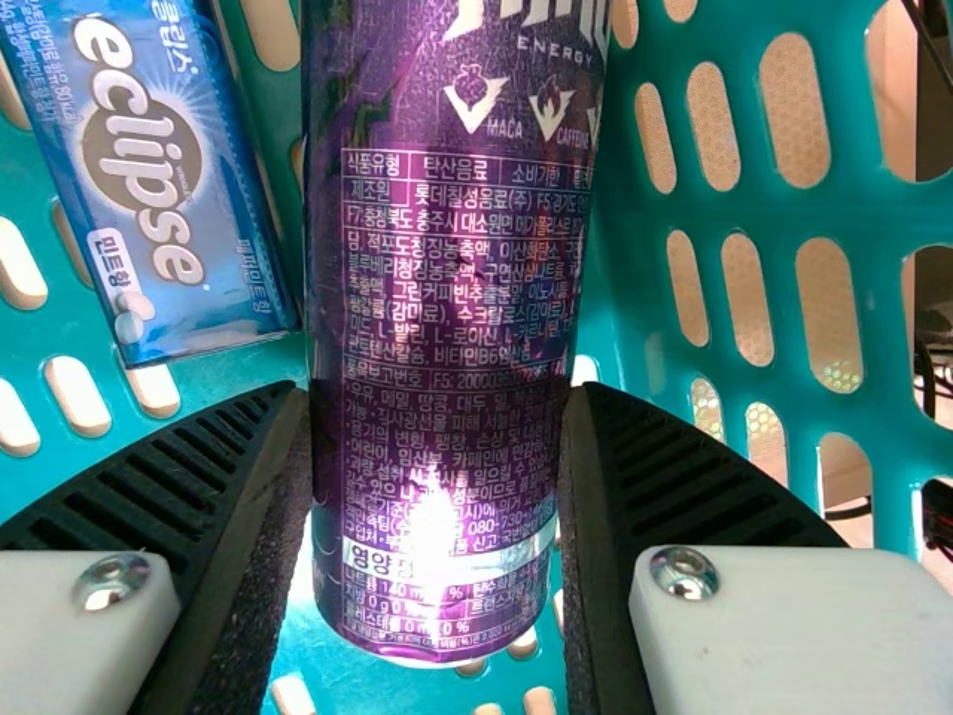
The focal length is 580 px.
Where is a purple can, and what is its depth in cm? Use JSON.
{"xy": [447, 283], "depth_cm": 9.1}
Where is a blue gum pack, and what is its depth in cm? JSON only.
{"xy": [157, 172], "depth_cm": 11.6}
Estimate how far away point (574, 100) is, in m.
0.092
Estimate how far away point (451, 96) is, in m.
0.085
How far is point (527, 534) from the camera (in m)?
0.109
